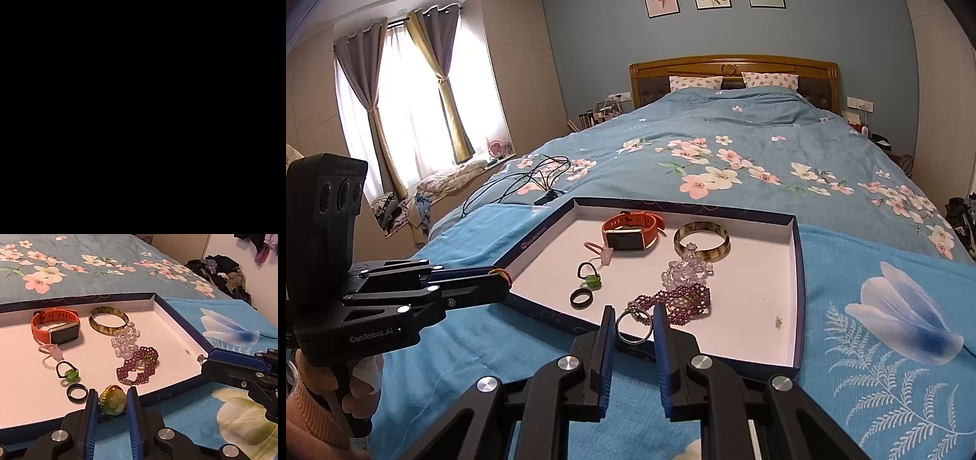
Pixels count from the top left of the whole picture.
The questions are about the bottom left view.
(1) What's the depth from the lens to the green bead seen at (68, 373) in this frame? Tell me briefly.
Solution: I'd say 21.5 cm.
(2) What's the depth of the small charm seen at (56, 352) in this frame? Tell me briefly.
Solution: About 23.6 cm from the camera.
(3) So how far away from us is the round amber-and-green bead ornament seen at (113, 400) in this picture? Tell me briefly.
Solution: Somewhere near 12.1 cm.
